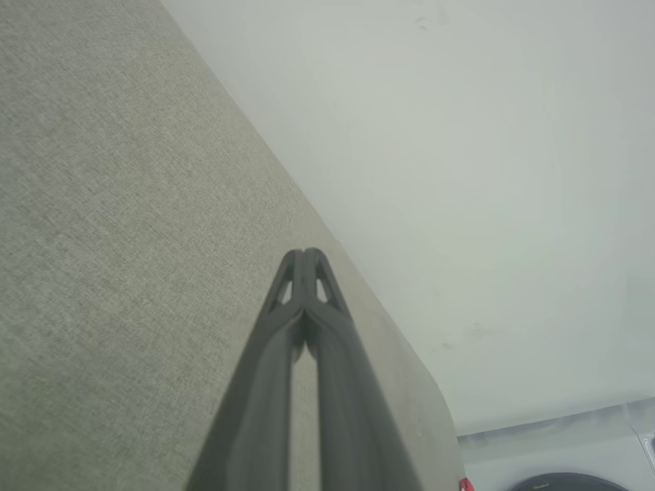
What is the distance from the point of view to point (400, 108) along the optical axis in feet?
1.916

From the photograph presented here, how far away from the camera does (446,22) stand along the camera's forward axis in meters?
0.504

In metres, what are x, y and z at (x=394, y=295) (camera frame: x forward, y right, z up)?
(0.841, 0.165, -0.123)

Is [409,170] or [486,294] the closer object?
[409,170]

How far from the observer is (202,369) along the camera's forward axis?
0.656 feet

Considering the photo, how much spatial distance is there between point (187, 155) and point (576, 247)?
0.808 metres

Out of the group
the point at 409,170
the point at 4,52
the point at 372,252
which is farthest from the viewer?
the point at 372,252

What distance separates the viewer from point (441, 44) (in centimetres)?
52.3

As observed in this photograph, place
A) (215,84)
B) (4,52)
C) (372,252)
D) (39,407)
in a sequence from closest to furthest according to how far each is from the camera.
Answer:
1. (39,407)
2. (4,52)
3. (215,84)
4. (372,252)

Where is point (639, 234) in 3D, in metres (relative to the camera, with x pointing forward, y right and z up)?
(0.700, 0.662, 0.023)

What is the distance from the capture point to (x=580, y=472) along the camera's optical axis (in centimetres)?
90.4

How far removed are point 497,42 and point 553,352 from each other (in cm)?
82.0

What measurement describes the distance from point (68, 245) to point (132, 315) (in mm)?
47

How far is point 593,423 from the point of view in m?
0.975

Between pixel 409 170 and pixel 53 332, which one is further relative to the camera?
pixel 409 170

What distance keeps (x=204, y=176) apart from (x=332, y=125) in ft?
1.280

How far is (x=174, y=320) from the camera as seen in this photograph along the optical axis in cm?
19.5

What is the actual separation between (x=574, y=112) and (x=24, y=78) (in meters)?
0.730

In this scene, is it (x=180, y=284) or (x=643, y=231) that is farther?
(x=643, y=231)

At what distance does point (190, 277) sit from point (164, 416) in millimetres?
82

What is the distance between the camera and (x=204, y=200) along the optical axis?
25.8 cm

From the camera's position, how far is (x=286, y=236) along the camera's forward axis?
0.352 metres

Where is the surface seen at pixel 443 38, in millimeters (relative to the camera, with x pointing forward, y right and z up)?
(518, 185, 329)
